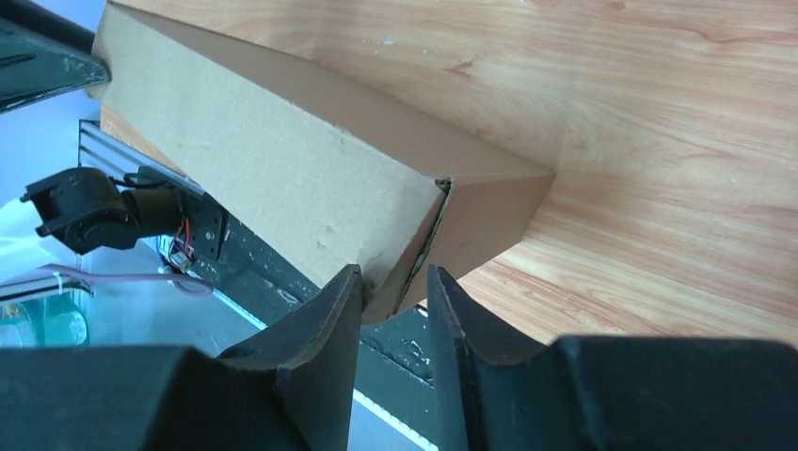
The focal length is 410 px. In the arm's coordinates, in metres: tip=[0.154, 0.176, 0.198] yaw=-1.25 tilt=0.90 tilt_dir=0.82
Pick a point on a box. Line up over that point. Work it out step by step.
Box: at (359, 182)
Spot straight below the gripper: (378, 271)
Error right in the image ≈ -0.010 m
Error up in the image ≈ 0.033 m
Image right, in the arm's axes = (cos(yaw), sin(yaw)) = (cos(-1.25), sin(-1.25)) = (0.315, -0.949)
Image up, in the arm's axes = (-sin(yaw), cos(yaw)) = (0.949, 0.315)
Move = error right · image right + error up · image up = -0.010 · (0.315, -0.949) + 0.033 · (0.949, 0.315) = (0.028, 0.020) m
New position = tip + move = (0.154, 0.176) + (0.028, 0.020) = (0.182, 0.196) m
Distance to move = √(0.028² + 0.020²) = 0.034 m
Lined up before moving (within 0.02 m)? 0.034 ≥ 0.02, so no
